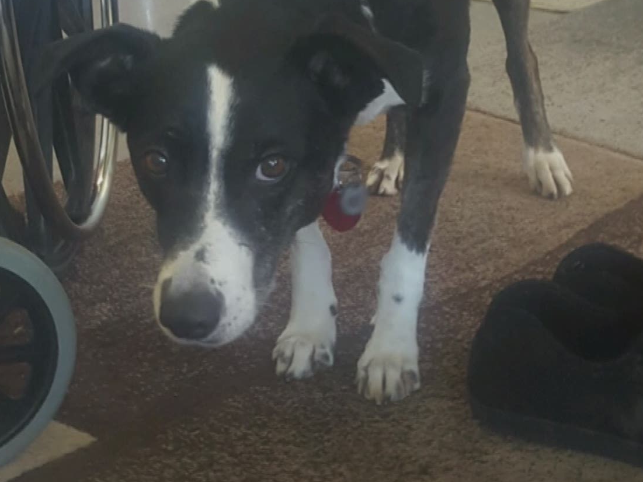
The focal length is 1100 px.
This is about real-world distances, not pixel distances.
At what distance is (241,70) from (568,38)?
1.02 meters

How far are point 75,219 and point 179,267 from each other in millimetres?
400

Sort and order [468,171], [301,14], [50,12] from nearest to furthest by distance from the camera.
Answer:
[301,14] → [50,12] → [468,171]

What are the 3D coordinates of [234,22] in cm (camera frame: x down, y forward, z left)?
(-22, 113, 9)

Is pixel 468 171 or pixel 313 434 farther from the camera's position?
pixel 468 171

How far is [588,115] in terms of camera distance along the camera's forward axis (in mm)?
1961

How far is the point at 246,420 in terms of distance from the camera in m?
1.22

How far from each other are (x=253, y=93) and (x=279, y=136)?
2.0 inches

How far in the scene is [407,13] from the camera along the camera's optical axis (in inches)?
50.4

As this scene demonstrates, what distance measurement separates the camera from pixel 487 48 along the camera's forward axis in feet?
5.60

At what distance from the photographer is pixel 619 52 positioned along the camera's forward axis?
1.94 metres

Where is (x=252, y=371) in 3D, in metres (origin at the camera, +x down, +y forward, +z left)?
(0.16, 1.32, 0.08)

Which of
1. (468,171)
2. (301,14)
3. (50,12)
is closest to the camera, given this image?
(301,14)

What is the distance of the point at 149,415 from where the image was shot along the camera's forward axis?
1.23 m

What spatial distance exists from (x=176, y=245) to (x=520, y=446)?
0.41 m

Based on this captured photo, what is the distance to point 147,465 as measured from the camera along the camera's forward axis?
1.13m

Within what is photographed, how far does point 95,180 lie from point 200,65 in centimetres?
40

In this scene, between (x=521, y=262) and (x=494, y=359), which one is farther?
(x=521, y=262)

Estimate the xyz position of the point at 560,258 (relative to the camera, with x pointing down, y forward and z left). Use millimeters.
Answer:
(24, 1506, -323)

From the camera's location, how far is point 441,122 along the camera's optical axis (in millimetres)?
1351

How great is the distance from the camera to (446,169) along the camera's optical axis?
1382 mm

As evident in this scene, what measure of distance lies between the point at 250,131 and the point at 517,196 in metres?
0.78
